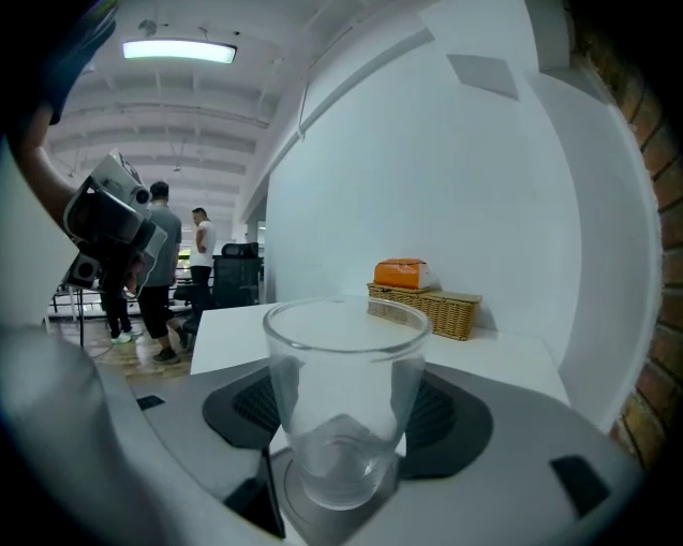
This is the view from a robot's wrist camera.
Operator: What is the depth value of the point at x=201, y=218 in m? A rough figure will do. Digits only.
Robot: 1.6
Operator: Where along the depth axis is the point at x=281, y=128, counting from the camera in m? A rough figure will do. Digits only.
Robot: 1.5
Operator: need distance the point at x=261, y=141 to the point at x=281, y=128
In m, please. A rough figure will do. Digits only.
Robot: 1.3
Operator: Estimate depth: the point at x=485, y=288. In m, please. A rough figure will do. Digits only.
Robot: 0.3
Operator: For my depth test, please say which of the point at x=261, y=141 and the point at x=407, y=132 is the farther object.
Robot: point at x=261, y=141
